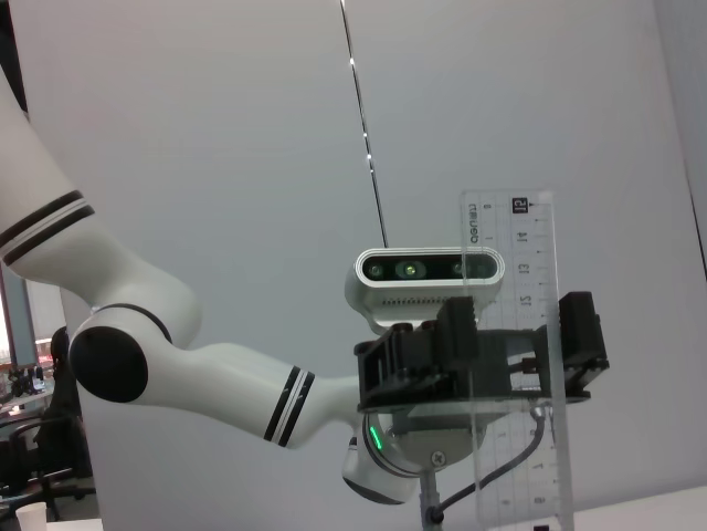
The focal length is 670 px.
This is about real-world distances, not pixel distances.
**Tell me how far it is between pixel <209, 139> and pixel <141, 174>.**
9.2 cm.

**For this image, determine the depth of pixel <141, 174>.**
82.3 cm.

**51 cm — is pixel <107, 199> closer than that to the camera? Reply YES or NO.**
NO.

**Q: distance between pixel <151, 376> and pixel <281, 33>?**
49.1 cm.

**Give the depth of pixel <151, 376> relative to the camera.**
51.6 cm.

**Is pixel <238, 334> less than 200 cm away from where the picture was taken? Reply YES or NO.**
YES.

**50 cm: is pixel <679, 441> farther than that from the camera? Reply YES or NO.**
YES.

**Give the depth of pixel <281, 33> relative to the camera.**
83.1 cm.

